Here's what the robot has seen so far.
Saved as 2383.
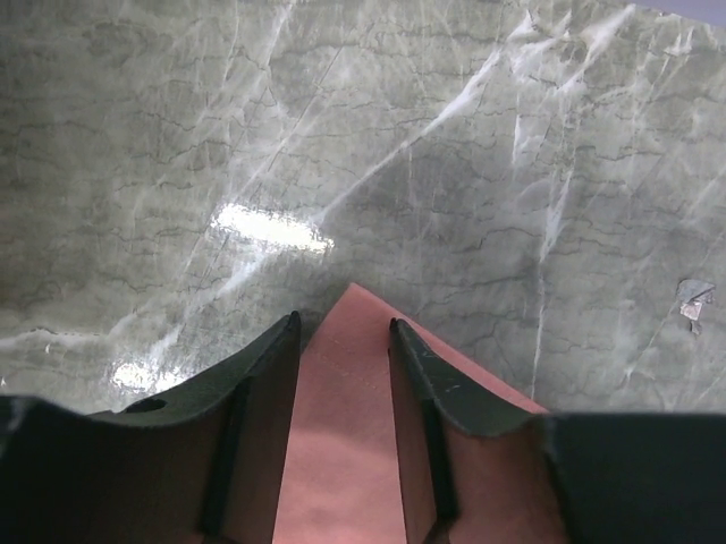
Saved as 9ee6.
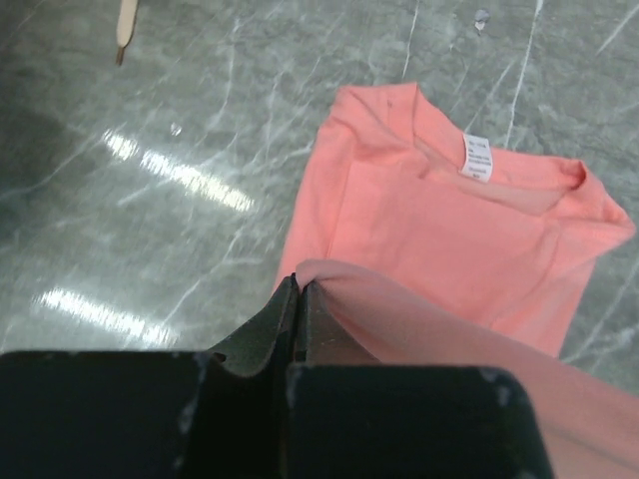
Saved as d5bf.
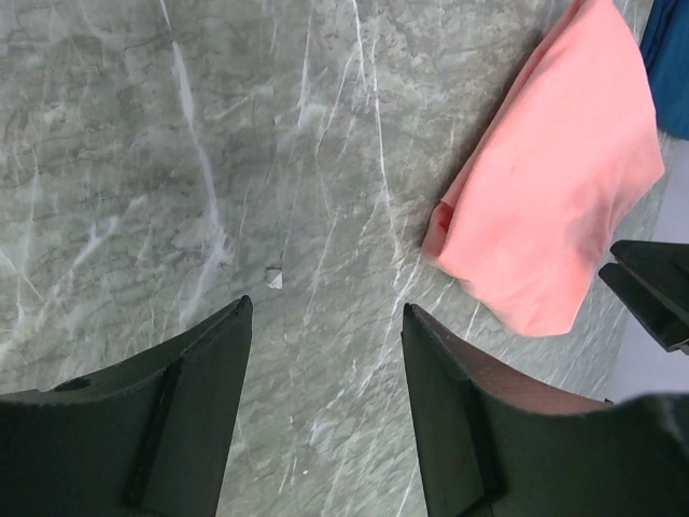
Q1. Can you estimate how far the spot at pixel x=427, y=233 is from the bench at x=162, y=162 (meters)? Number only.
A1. 0.184

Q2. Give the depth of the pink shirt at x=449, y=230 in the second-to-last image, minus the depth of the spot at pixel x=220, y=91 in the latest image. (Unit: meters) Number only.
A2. 0.115

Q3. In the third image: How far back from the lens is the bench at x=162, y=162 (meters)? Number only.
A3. 0.187

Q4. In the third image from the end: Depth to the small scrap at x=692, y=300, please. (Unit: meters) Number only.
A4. 0.155

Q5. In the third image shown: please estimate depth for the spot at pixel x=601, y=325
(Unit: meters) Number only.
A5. 0.591

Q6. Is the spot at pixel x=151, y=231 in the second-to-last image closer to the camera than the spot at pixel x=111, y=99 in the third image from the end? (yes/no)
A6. No.

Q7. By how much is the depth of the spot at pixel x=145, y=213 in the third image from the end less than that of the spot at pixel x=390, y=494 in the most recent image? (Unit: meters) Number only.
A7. 0.244

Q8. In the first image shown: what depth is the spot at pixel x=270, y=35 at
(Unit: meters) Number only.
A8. 0.145

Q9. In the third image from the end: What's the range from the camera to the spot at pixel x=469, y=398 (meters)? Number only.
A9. 0.082

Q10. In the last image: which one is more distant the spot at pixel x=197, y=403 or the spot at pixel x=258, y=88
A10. spot at pixel x=258, y=88

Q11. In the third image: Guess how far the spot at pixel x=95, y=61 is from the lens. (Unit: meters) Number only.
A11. 0.161

